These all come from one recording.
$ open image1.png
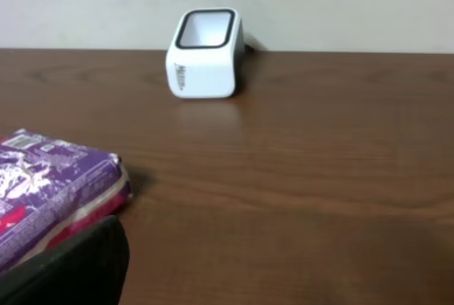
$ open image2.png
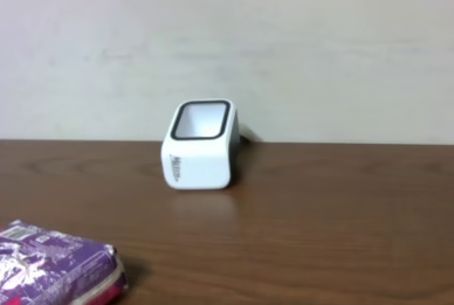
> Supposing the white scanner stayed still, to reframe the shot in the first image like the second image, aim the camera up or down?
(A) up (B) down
A
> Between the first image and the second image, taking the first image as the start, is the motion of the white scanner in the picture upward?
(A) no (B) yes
A
